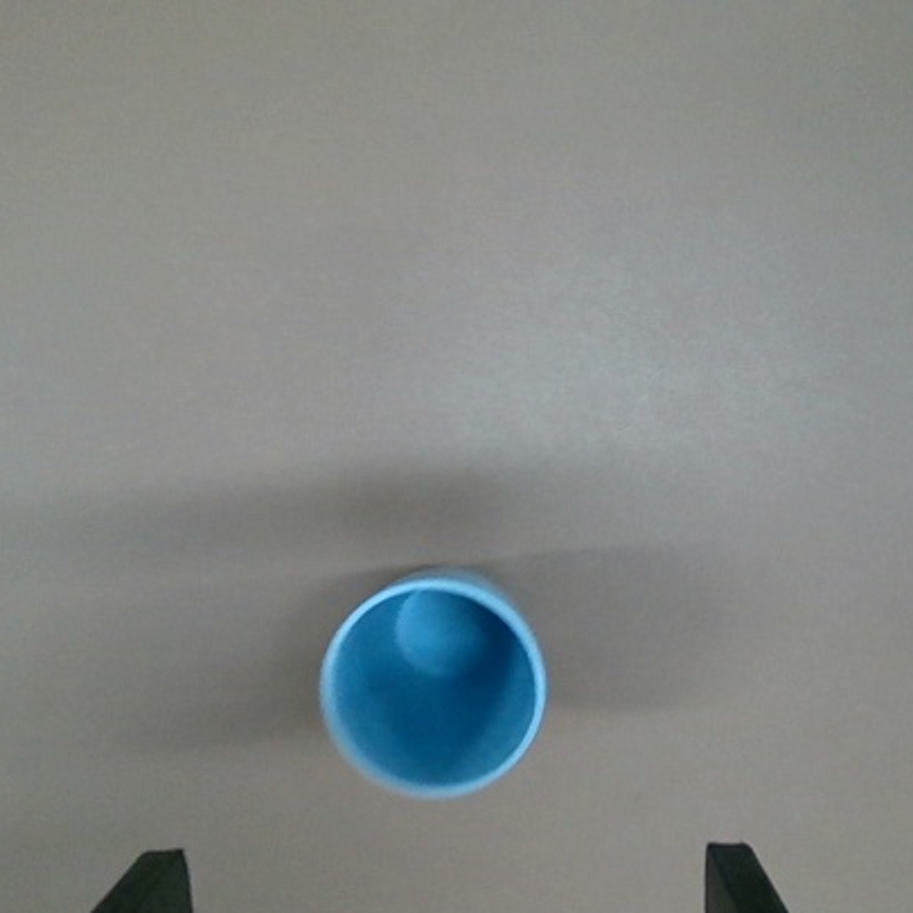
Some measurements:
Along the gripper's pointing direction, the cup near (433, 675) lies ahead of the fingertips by 25.3 centimetres.
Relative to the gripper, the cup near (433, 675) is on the left.
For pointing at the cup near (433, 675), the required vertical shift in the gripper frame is down.
